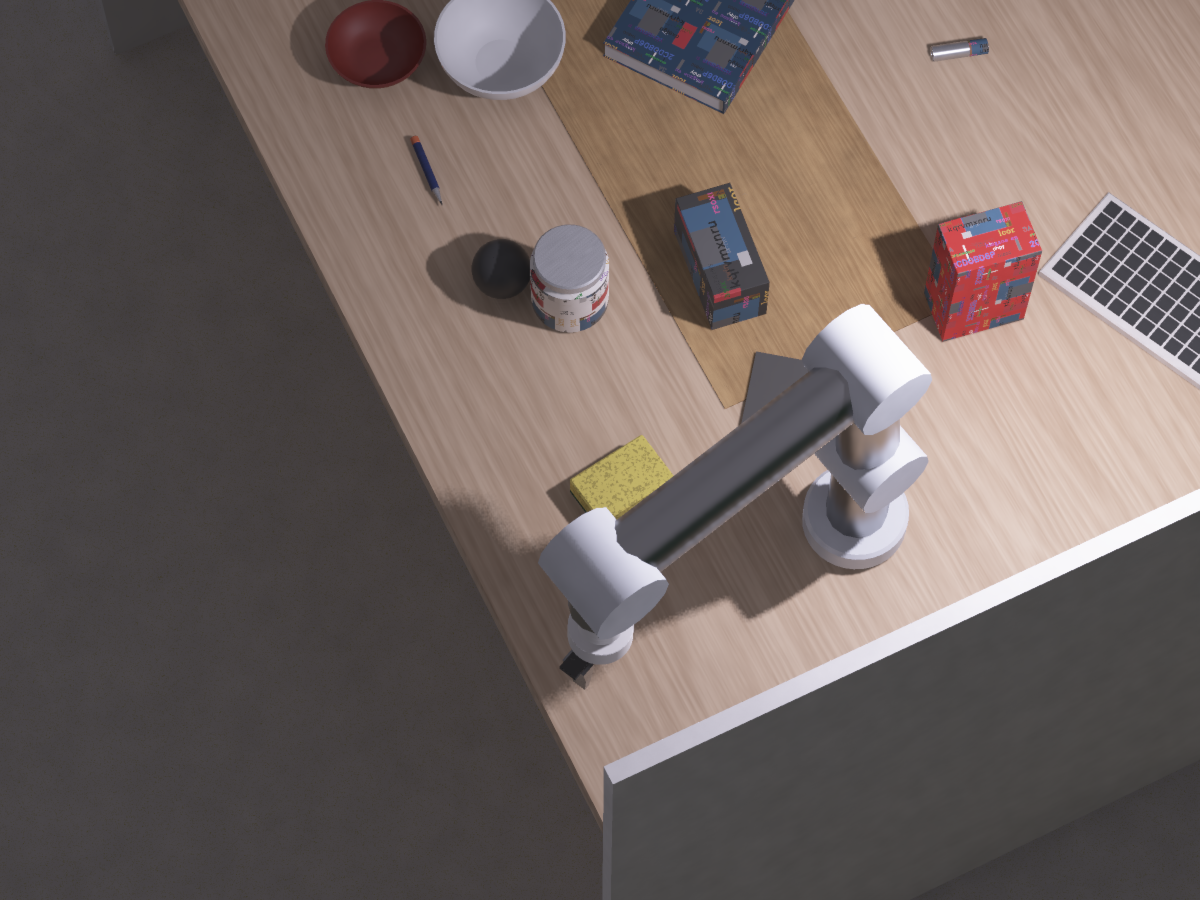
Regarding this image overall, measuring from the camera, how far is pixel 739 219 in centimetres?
358.3

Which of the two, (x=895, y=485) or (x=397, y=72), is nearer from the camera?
(x=895, y=485)

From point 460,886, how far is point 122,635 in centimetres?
56.4

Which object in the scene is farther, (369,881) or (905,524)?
(369,881)

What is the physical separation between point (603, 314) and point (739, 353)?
15.7 cm

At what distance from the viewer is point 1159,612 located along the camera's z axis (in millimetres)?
3510

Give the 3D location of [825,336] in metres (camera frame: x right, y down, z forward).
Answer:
(0.215, -0.108, 3.118)

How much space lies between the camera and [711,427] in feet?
11.711

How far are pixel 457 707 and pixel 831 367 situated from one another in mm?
1276

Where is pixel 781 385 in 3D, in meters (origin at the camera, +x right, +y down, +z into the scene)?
(0.199, -0.071, 3.583)

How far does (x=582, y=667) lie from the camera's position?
3.234 metres

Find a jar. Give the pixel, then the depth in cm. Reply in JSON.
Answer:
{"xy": [569, 278], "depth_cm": 352.5}

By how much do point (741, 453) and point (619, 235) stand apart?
62.5 cm

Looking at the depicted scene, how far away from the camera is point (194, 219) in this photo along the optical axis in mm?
4546

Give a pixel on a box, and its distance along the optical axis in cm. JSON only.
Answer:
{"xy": [721, 256], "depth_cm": 356.5}

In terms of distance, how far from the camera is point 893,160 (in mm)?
3706

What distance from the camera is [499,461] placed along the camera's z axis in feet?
11.654

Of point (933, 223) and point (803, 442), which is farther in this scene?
point (933, 223)

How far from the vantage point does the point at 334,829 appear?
418.6 cm
